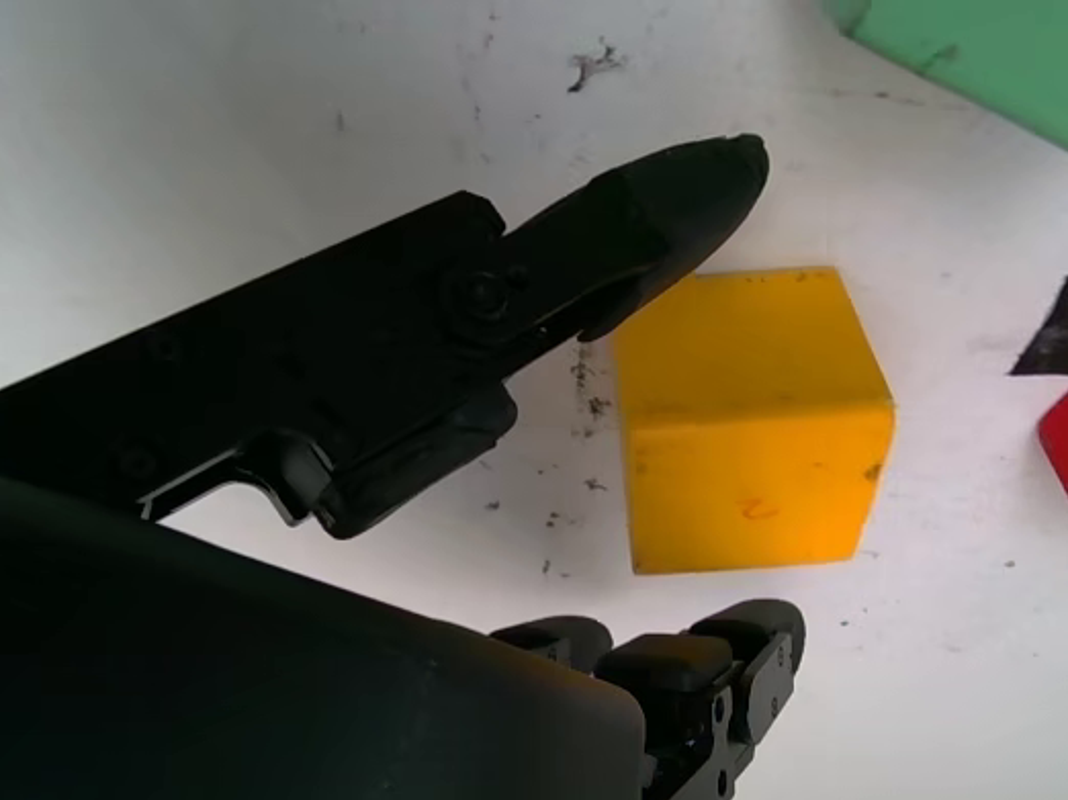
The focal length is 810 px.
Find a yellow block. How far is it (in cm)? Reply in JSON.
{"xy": [755, 422], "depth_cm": 14.8}
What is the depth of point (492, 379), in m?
0.089
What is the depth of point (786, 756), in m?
0.370
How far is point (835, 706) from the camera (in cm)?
33.3
